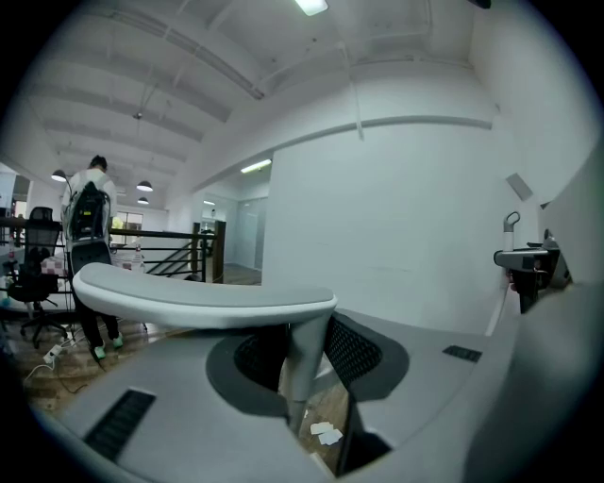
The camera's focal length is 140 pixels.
Question: Which is further off, the point at (x=330, y=257) or the point at (x=249, y=261)?
Answer: the point at (x=249, y=261)

Question: The point at (x=333, y=273) is how far from the camera? No need to be exact.
Answer: 114 cm

Question: Compare the depth of the point at (x=351, y=246) and the point at (x=265, y=145); which is closer to the camera?
Answer: the point at (x=351, y=246)

Question: how about the point at (x=341, y=231), is it farther than 70 cm from the camera
Return a boolean.
Answer: true

Question: The point at (x=351, y=246) from the point at (x=342, y=279), distance? No need to be exact.
Answer: 28 cm

Question: What is the Euclidean distance between the point at (x=341, y=231) and the point at (x=249, y=261)? No need to be exact.
Answer: 398 cm

Question: Is the point at (x=342, y=279) at less than 50 cm from the camera? Return a boolean.
Answer: false

